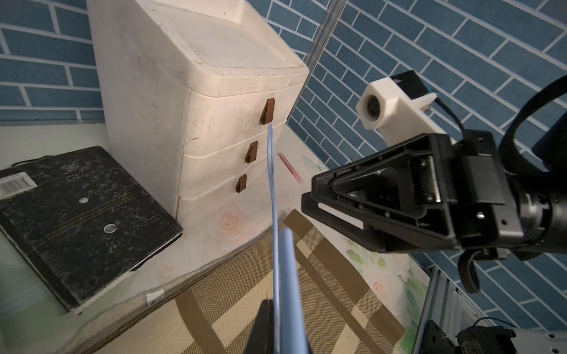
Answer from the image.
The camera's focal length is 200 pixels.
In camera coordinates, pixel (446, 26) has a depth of 47 centimetres.
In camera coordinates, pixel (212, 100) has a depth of 21 centimetres.
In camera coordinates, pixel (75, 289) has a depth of 23 centimetres.
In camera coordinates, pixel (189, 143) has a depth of 24 centimetres.
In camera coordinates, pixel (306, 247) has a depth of 40 centimetres.
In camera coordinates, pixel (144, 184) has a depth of 33 centimetres.
